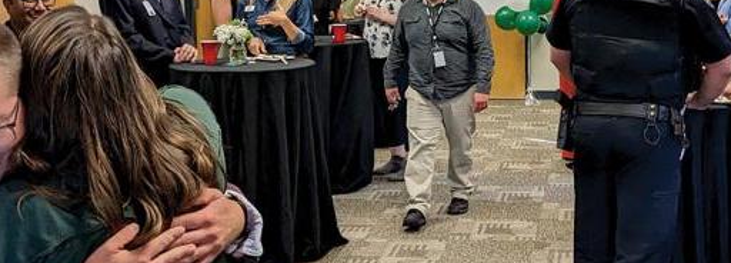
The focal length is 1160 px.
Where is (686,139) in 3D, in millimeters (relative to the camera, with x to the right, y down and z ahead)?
(951, 23, 3457)

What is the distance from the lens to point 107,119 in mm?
1437

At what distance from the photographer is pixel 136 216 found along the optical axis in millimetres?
1479

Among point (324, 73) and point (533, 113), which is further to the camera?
point (533, 113)

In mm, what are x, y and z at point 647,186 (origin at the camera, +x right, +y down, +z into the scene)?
(829, 161, 3425)

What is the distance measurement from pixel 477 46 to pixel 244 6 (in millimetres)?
1305

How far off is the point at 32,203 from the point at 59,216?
0.12 feet

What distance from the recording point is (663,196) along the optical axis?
135 inches

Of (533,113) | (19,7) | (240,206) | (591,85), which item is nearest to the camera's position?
(240,206)

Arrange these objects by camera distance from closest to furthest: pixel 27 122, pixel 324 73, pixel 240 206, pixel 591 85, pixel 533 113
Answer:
pixel 27 122 → pixel 240 206 → pixel 591 85 → pixel 324 73 → pixel 533 113

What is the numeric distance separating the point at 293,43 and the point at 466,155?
3.53 ft

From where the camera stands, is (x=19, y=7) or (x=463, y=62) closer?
(x=19, y=7)

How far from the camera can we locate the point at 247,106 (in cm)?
480

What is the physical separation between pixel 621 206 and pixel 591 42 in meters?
0.50

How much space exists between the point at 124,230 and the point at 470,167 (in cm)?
485

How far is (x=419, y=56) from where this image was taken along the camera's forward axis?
581 cm

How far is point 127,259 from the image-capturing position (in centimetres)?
145

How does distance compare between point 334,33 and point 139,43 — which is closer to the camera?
point 139,43

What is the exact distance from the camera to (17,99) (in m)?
1.42

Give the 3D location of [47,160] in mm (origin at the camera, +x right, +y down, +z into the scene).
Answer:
(-395, 36, 1430)

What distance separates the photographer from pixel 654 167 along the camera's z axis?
11.2 ft

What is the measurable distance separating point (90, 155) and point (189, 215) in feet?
0.64

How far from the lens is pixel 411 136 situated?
19.4ft
